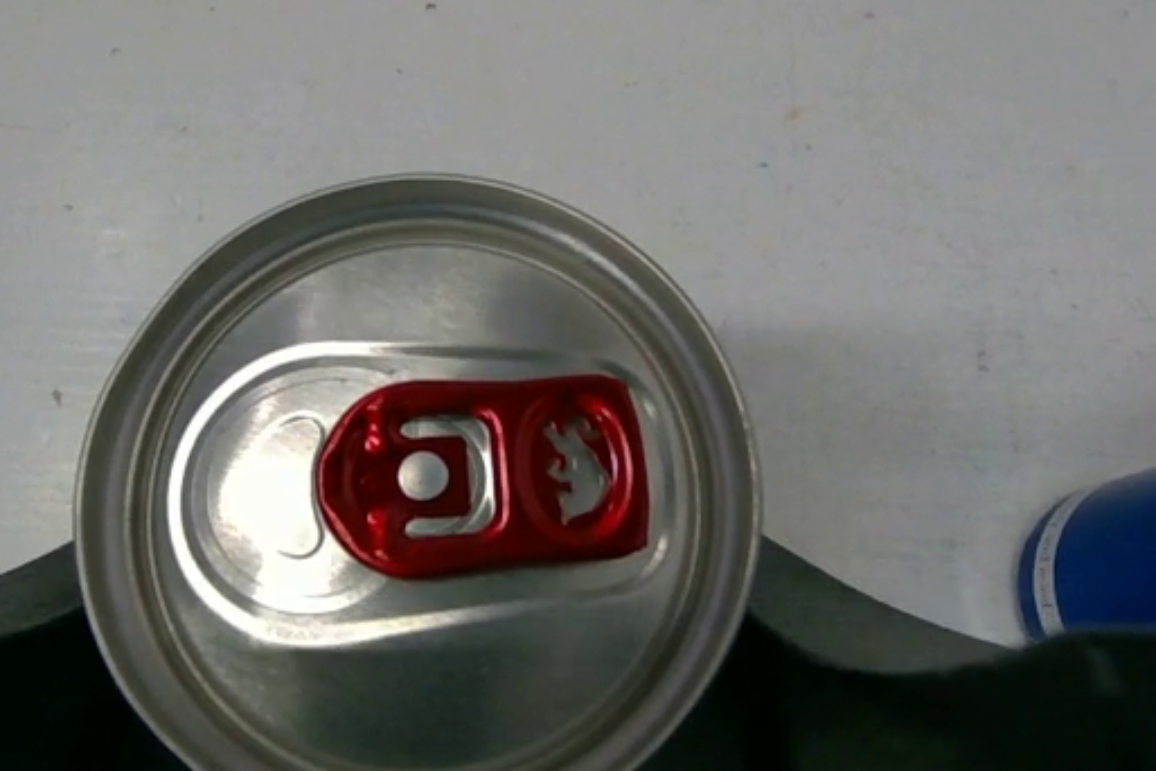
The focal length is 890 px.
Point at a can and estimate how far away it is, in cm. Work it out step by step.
Pixel: (415, 510)
Edge pixels: (159, 304), (678, 720)
Apparent size = √((678 − 159)² + (720 − 304)²) = 665 px
Real size ≈ 6.0 cm
Distance from the camera = focal length × real size / apparent size = 890 × 6.0 / 665 = 8.0 cm
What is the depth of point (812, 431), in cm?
20.8
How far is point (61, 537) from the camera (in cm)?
19.8
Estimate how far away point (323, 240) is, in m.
0.088
